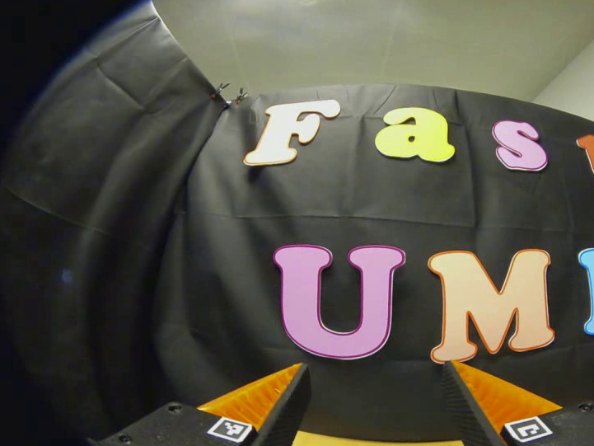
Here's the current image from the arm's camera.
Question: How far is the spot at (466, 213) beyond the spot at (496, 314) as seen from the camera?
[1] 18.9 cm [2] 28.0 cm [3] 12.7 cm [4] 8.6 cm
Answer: [3] 12.7 cm

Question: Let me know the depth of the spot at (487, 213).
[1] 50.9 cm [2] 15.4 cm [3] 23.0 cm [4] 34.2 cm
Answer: [1] 50.9 cm

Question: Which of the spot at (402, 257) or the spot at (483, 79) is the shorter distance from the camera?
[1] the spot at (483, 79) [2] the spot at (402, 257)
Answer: [2] the spot at (402, 257)

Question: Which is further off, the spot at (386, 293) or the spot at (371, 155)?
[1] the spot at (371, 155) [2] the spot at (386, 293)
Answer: [1] the spot at (371, 155)

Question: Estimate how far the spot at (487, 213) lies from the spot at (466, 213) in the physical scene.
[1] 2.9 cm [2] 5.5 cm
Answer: [2] 5.5 cm

